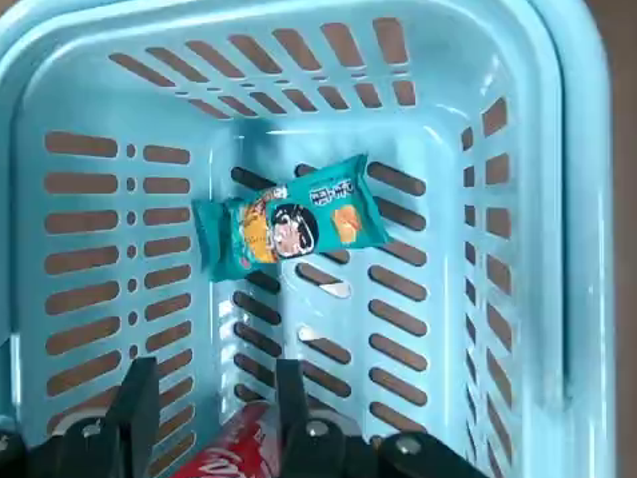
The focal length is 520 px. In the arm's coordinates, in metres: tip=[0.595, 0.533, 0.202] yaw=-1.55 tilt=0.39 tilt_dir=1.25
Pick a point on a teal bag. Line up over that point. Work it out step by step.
Teal bag: at (322, 211)
Going straight down, the gripper lands at: (343, 288)
Error right in the picture ≈ -0.004 m
Error up in the picture ≈ 0.050 m
Picture right, in the arm's axes = (cos(yaw), sin(yaw)) = (cos(-1.55), sin(-1.55)) = (0.021, -1.000)
Picture up, in the arm's axes = (-sin(yaw), cos(yaw)) = (1.000, 0.021)
Move = error right · picture right + error up · picture up = -0.004 · (0.021, -1.000) + 0.050 · (1.000, 0.021) = (0.050, 0.005) m
New position = tip + move = (0.595, 0.533) + (0.050, 0.005) = (0.645, 0.538) m
Distance to move = √(0.050² + 0.005²) = 0.050 m
Lined up already (within 0.02 m)? 0.050 ≥ 0.02, so no
